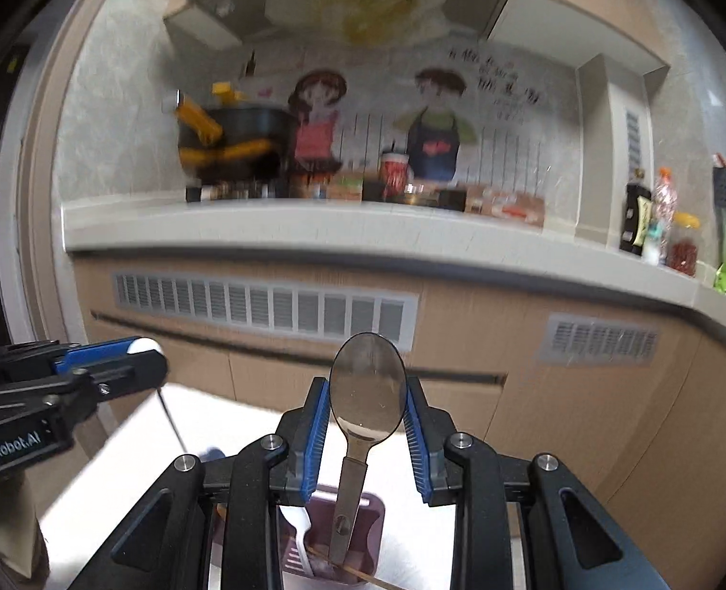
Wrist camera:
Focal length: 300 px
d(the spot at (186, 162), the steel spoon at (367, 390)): 26.6in
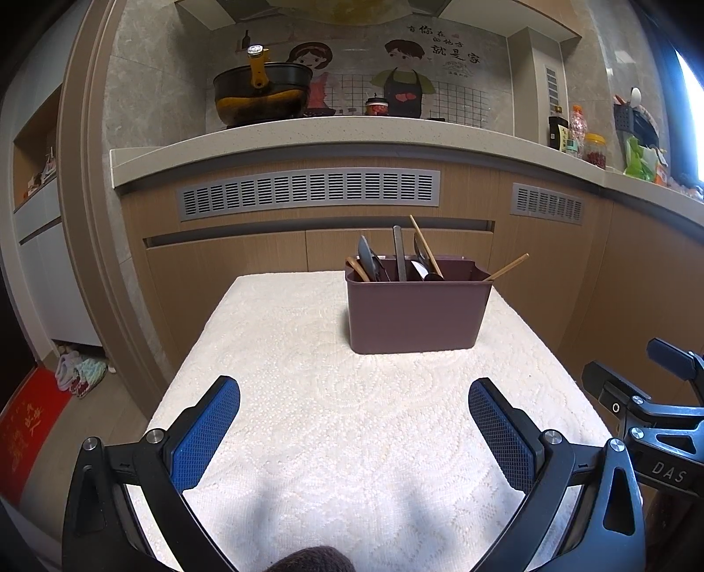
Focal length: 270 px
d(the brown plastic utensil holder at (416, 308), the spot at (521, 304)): 21.5in
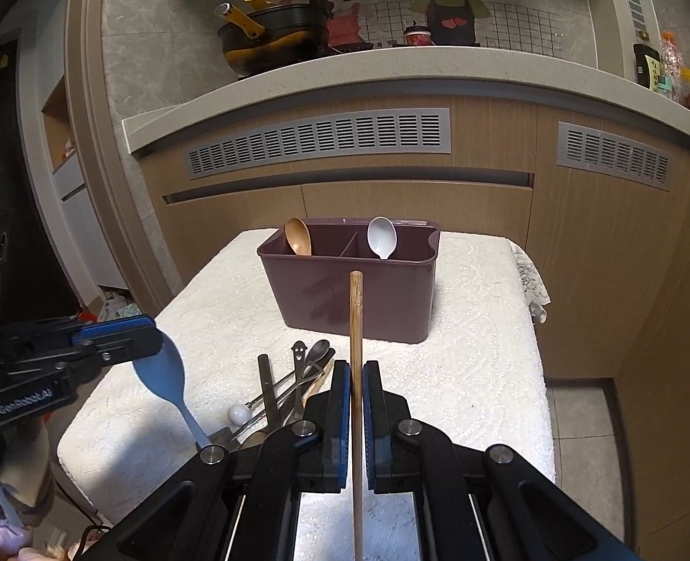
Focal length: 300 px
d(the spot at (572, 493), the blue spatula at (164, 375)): 35.2in
